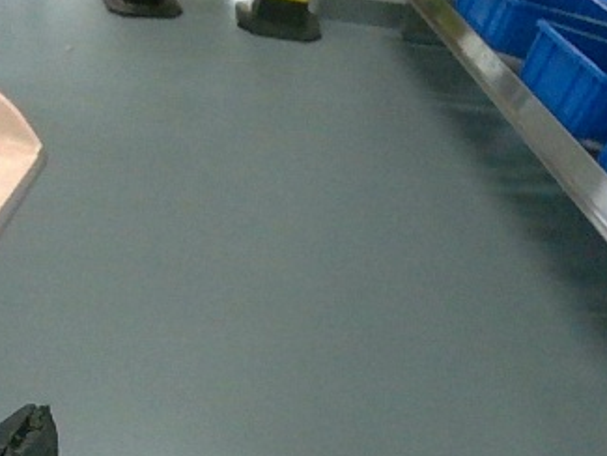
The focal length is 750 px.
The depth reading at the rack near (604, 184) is 5.7 feet.
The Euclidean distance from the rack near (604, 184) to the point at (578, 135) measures 0.7 feet.
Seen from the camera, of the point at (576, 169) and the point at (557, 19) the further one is the point at (557, 19).
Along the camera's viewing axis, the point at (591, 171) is 5.9 feet out.
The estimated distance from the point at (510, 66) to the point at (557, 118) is 1.0 feet.
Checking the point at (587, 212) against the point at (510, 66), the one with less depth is the point at (587, 212).
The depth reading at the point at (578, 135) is 6.3 feet.
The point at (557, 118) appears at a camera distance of 6.5 feet.
